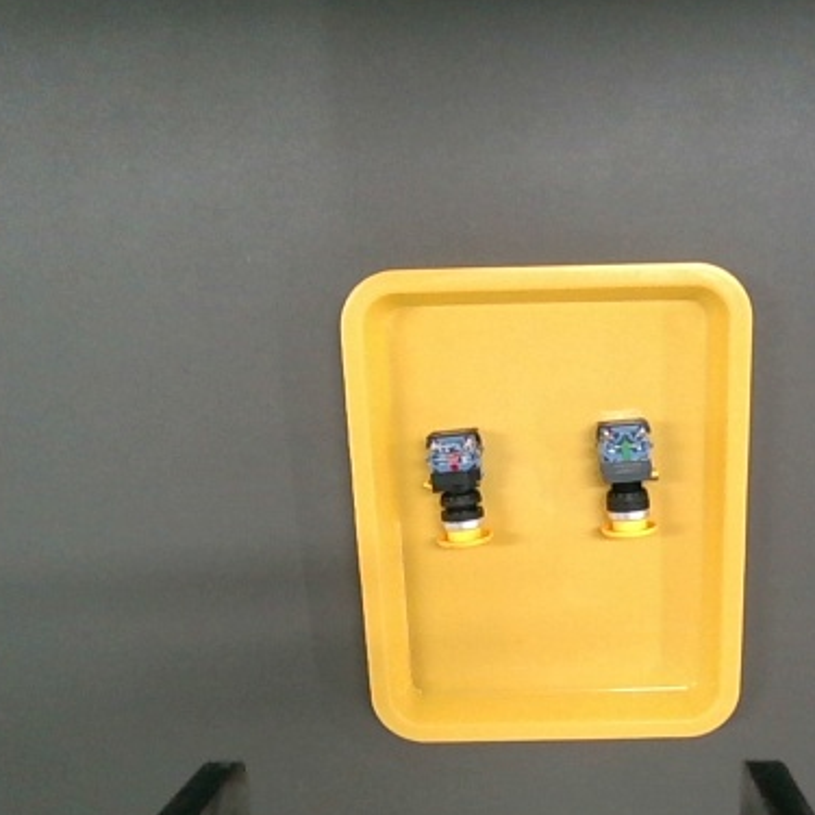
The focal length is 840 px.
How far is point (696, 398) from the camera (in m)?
0.576
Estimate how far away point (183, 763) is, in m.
0.651
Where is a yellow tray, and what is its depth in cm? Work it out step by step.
Position in the image: (550, 646)
Edges: (546, 267), (553, 739)
Apparent size = √((553 - 546)² + (739 - 267)²) = 472 px
Physical size ≈ 33.2 cm
Depth = focal length × physical size / apparent size = 840 × 33.2 / 472 = 59.1 cm
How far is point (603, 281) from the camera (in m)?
0.535
